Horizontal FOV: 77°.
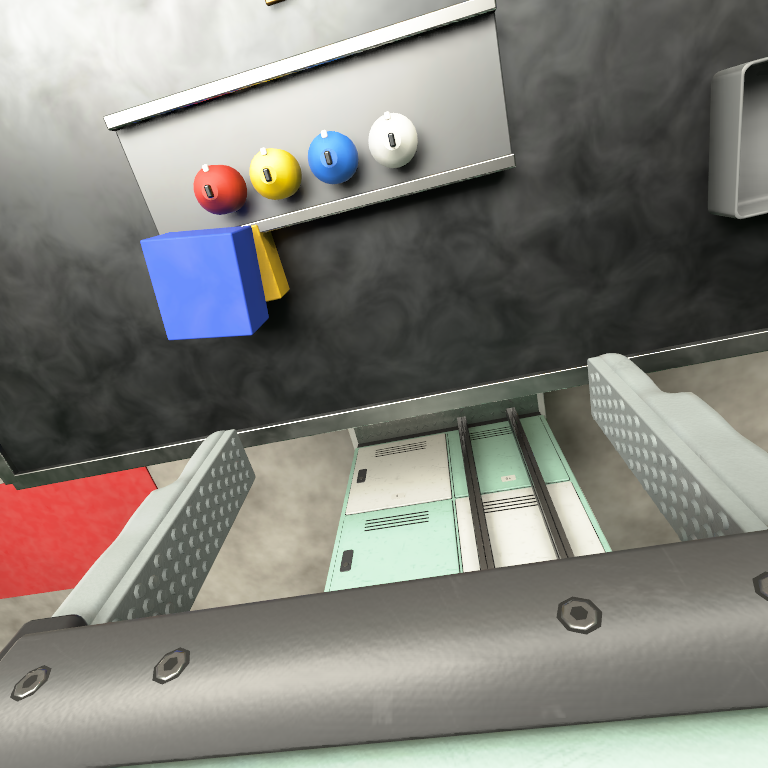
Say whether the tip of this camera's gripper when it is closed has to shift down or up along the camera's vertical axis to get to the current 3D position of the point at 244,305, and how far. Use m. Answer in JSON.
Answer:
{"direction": "up", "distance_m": 0.089}

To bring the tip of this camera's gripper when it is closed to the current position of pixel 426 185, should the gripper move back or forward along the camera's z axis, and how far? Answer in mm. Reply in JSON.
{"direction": "forward", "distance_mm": 319}

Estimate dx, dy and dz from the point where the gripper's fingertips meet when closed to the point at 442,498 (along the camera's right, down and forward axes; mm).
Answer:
(128, 254, 959)

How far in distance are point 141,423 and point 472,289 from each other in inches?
18.66

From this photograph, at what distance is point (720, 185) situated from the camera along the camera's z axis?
465 mm

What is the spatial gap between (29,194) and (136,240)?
0.403 feet

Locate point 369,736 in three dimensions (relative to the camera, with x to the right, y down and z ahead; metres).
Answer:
(-0.001, 0.035, 0.047)

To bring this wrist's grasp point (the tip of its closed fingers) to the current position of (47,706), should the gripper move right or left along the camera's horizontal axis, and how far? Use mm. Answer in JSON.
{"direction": "left", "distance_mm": 50}

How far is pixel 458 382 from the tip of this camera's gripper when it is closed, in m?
0.454

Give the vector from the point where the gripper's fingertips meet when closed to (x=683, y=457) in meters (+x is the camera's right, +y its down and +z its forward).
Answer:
(0.050, 0.002, -0.060)

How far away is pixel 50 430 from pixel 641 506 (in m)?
1.742

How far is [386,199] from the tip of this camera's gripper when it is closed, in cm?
38.2

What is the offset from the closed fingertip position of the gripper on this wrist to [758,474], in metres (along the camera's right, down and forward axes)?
(0.057, 0.004, -0.070)

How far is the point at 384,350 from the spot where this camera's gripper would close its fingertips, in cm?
43.7

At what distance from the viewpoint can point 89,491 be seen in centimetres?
179.7

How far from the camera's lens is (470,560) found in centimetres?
92.3

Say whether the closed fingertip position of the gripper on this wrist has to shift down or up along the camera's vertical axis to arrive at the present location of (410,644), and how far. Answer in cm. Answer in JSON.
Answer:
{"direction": "down", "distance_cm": 1.8}

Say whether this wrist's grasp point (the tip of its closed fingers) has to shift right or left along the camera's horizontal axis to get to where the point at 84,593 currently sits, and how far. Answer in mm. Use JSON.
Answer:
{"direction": "left", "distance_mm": 69}

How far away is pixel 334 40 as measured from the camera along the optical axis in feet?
1.498

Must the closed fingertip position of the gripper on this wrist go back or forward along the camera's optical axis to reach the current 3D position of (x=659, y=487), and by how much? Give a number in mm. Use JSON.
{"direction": "back", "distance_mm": 49}
